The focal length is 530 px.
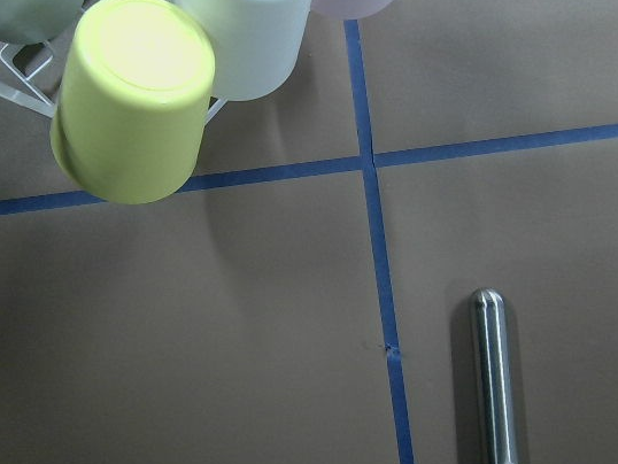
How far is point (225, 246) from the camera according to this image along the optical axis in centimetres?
36.9

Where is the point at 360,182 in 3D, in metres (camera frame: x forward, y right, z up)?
(0.371, 0.036, 0.035)

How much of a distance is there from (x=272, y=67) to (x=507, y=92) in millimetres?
192

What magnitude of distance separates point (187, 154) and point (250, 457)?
8.80 inches

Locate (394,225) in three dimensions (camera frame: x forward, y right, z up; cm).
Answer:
(37.2, 6.0, 0.4)

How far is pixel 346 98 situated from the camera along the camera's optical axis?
37.0 cm

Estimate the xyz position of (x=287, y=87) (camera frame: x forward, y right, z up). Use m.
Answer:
(0.369, -0.015, 0.100)

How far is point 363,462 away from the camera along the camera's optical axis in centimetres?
37.3

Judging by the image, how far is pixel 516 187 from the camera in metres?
0.375

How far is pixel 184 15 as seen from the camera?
0.758 feet

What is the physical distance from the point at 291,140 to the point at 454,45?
0.133 m

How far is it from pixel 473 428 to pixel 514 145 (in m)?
0.201

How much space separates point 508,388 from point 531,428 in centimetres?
4.4

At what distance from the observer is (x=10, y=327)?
14.36 inches

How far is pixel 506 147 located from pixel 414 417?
200 mm

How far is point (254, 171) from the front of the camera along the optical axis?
0.369m

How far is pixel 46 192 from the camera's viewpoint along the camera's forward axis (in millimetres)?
364

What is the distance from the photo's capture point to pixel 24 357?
365 mm
